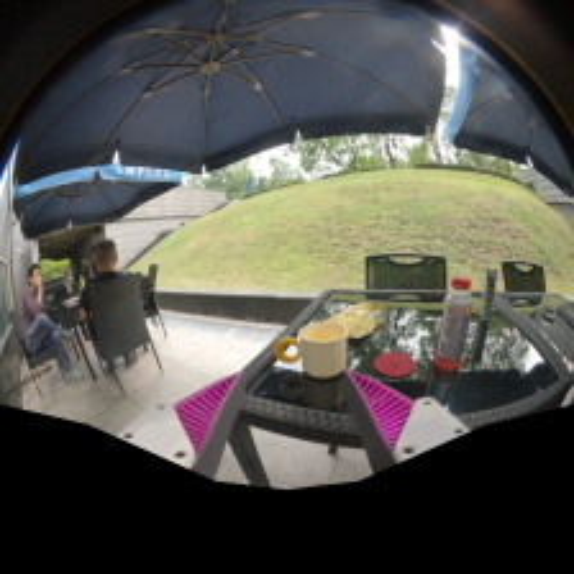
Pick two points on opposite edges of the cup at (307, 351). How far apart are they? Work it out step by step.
Physical size: about 13.8 cm
Endpoints: (275, 351), (347, 351)
Apparent size = 347 - 275 = 72 px
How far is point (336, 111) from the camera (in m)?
1.507
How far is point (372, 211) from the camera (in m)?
3.779
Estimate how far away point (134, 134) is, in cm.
128.5
